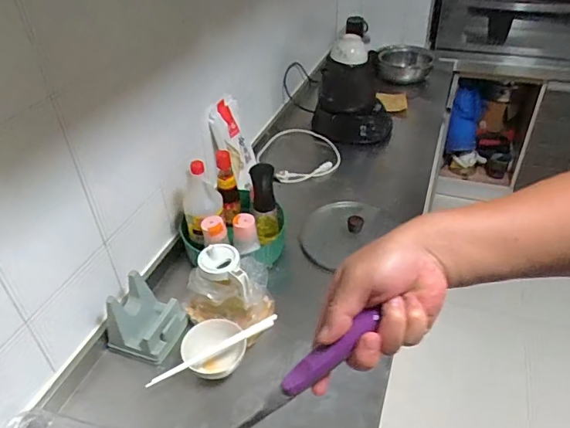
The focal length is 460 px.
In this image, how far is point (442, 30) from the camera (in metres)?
1.930

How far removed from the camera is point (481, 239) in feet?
1.267

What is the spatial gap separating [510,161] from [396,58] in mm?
931

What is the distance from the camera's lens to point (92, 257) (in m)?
0.877

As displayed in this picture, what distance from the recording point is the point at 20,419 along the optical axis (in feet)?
2.345

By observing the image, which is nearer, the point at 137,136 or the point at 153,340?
the point at 153,340

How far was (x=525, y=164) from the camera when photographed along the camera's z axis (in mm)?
2180

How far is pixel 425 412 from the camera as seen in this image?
1389 millimetres

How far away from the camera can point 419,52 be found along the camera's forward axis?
1672 millimetres

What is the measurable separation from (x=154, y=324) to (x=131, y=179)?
481 mm

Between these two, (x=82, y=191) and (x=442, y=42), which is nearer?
(x=82, y=191)

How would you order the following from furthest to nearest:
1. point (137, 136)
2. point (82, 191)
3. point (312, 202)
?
point (312, 202), point (137, 136), point (82, 191)

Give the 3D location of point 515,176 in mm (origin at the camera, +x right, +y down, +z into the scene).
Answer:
(1144, -186, 2288)

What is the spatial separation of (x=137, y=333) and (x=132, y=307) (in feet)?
0.162

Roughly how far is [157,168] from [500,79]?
1.215m

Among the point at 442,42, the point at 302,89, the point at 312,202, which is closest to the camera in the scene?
the point at 312,202

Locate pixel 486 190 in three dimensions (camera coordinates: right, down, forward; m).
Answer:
(1.016, -0.119, 2.329)

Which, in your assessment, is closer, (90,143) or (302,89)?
(90,143)

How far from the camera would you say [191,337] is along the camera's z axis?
83.1cm

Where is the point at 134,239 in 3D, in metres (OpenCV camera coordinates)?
(-0.364, 0.062, 1.111)

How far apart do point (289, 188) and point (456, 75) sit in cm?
85.9

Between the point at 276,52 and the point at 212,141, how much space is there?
1.528ft

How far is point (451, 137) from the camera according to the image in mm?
2006
